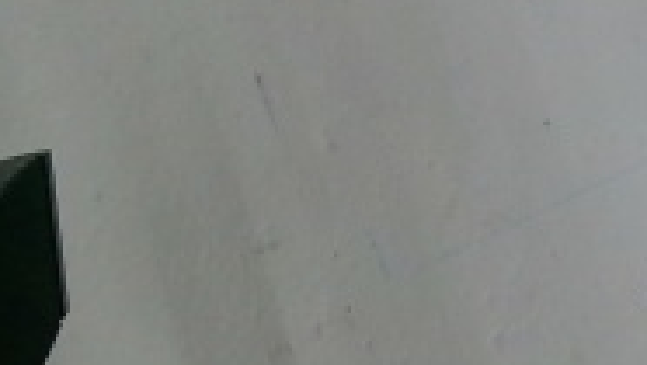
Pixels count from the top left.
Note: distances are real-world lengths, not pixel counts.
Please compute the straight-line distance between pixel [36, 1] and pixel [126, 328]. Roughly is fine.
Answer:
~9cm
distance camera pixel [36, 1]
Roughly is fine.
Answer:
~19cm
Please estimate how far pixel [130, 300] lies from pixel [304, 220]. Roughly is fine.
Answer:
~5cm
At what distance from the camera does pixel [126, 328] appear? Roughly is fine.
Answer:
~19cm
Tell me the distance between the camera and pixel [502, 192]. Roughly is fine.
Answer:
~22cm
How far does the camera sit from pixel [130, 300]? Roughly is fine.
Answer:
~19cm
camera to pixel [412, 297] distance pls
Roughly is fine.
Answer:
~21cm
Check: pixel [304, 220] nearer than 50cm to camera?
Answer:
yes
